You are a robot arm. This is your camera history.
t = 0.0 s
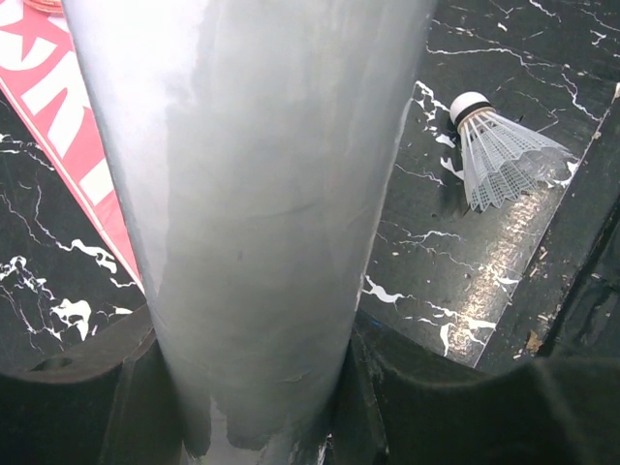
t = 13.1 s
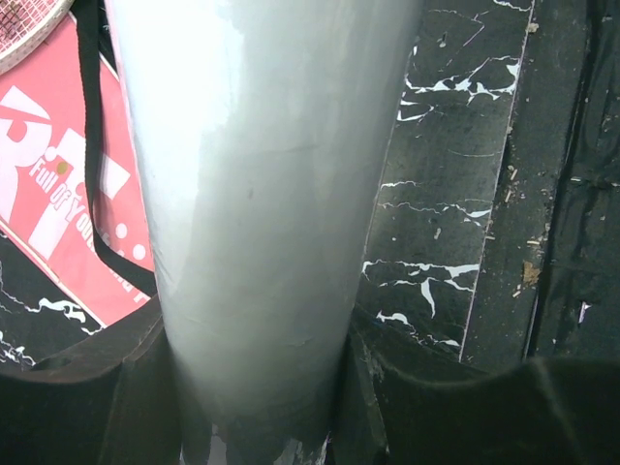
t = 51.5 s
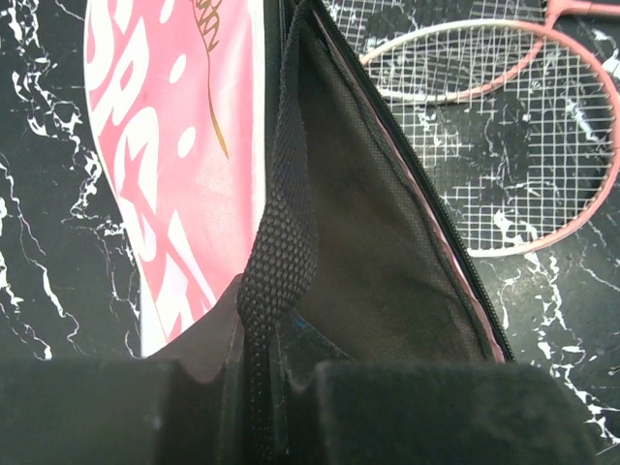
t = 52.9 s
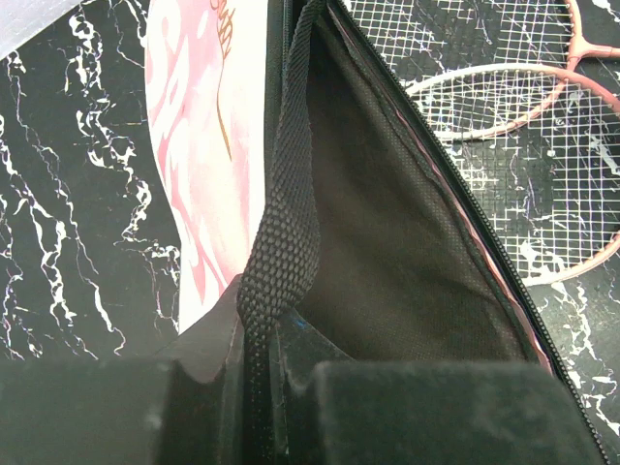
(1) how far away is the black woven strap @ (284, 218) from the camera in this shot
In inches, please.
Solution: 4.1 inches.
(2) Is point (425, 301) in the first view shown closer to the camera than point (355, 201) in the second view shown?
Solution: No.
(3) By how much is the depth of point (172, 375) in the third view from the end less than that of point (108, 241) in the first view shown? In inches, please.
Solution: 8.8 inches.
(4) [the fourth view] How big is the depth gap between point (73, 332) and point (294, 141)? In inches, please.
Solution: 11.9 inches.
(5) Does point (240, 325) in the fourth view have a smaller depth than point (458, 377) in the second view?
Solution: No.
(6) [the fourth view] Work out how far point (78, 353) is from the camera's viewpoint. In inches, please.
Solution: 16.4 inches.
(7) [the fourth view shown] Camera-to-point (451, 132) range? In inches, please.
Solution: 16.2 inches.
